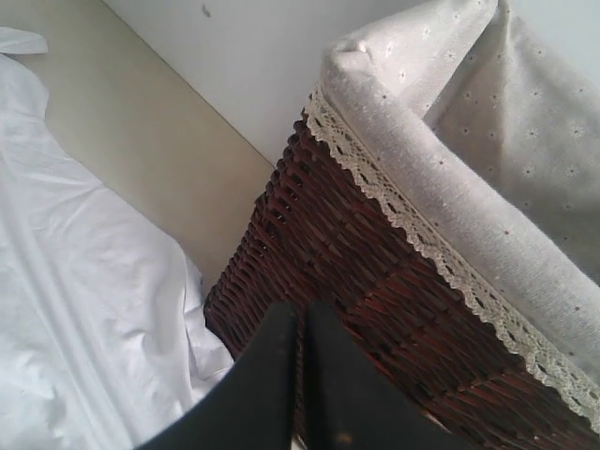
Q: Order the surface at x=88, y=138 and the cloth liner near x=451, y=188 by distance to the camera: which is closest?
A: the cloth liner near x=451, y=188
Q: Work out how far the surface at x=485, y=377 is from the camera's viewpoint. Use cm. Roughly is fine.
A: 29 centimetres
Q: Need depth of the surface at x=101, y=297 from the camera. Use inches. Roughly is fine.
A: 19 inches
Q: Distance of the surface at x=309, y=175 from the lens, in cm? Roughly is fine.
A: 32 centimetres
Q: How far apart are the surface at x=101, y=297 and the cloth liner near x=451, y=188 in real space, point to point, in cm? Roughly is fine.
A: 40 centimetres
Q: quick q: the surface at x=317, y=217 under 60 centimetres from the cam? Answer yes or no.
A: yes
